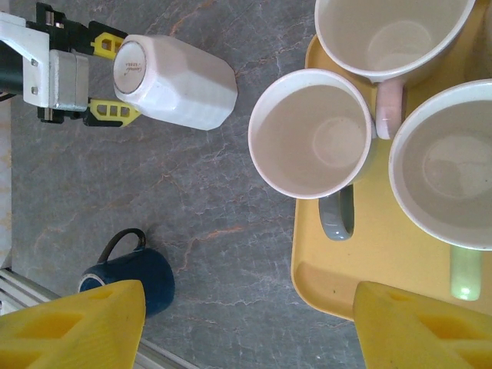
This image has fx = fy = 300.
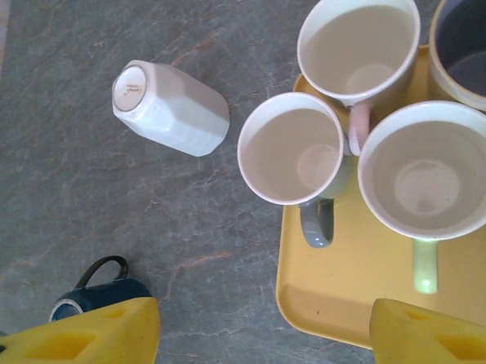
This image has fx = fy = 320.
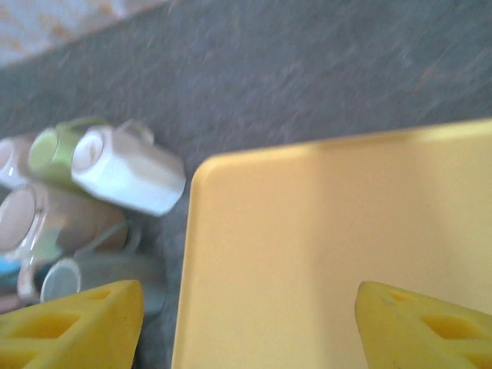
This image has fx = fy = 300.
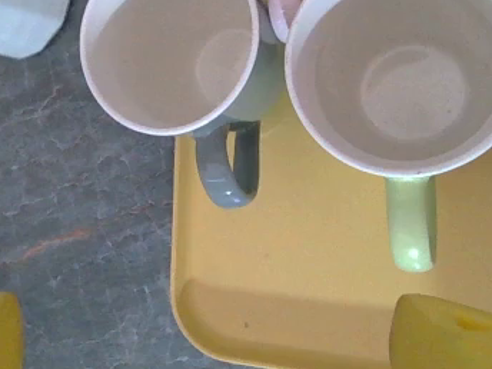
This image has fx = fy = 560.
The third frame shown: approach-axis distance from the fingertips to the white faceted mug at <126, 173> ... 0.210 m
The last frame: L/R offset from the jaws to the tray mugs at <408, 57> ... right: 0.101 m
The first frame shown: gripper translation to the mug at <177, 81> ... left: 0.064 m, up: 0.037 m, forward: 0.207 m
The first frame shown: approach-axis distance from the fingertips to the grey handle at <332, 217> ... 0.099 m
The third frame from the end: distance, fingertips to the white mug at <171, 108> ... 0.252 m
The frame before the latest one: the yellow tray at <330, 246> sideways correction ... right: 0.076 m
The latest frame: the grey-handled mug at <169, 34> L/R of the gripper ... left
